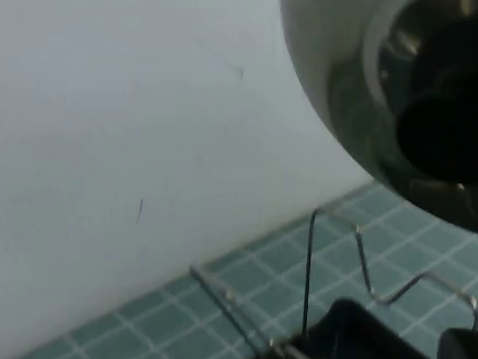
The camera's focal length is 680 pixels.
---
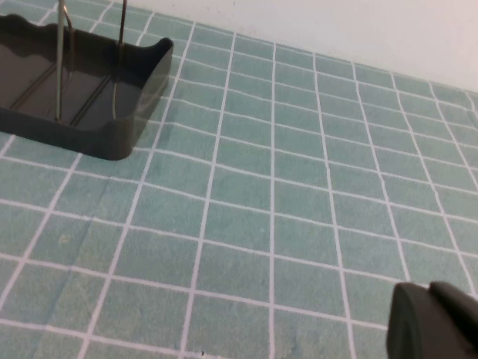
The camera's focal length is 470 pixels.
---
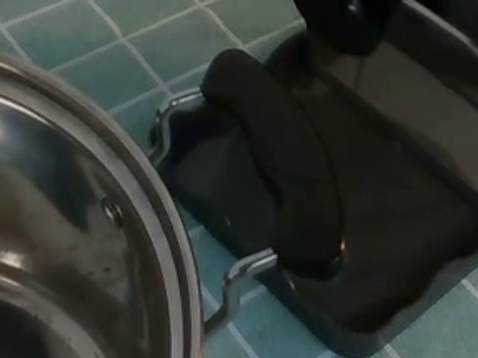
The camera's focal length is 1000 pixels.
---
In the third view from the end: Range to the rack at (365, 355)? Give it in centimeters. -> 58.7 centimeters
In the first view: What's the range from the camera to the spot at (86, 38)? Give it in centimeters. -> 48.9 centimeters
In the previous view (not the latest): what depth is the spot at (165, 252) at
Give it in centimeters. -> 28.6 centimeters
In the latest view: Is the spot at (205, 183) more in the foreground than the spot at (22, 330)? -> no
